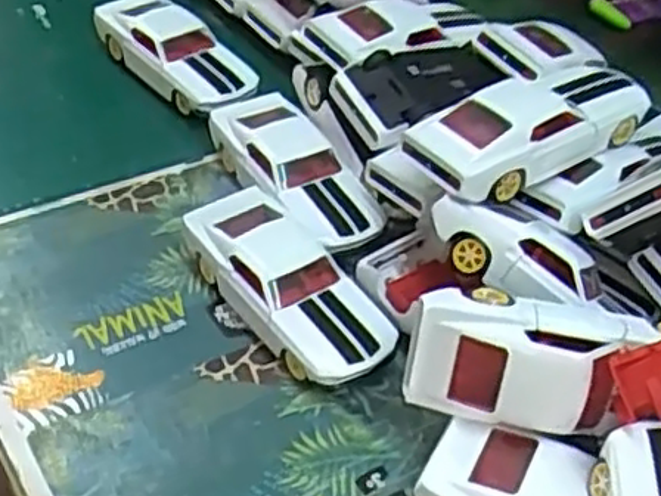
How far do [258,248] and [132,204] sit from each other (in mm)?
107

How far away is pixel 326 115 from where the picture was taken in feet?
1.88

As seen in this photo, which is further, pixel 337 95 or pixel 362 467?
pixel 337 95

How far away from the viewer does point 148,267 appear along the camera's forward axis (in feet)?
1.61

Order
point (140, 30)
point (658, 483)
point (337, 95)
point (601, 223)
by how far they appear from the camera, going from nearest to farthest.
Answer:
point (658, 483), point (601, 223), point (337, 95), point (140, 30)

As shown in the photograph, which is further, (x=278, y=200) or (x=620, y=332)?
(x=278, y=200)

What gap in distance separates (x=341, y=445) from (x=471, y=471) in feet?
0.21

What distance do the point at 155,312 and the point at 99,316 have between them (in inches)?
1.12

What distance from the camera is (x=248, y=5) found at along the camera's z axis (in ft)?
2.21

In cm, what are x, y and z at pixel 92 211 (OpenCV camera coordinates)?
(-13.7, -2.1, 52.5)

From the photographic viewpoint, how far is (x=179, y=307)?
1.552 ft

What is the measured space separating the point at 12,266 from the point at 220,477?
17.6 cm

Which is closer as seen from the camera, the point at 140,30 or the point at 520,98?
the point at 520,98

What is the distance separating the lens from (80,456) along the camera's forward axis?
400 millimetres

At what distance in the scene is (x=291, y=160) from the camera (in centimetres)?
52.0

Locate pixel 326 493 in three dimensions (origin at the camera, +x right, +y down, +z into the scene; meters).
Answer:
(-0.002, 0.108, 0.399)

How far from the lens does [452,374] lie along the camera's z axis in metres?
0.39

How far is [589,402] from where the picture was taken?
0.39 m

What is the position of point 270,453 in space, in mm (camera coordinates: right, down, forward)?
(-27, 93, 411)

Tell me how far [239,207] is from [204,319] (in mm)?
66

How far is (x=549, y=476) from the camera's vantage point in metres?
0.38

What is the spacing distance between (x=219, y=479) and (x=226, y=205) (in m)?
0.16

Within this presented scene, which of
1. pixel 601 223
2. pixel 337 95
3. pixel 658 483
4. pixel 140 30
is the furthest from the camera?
pixel 140 30
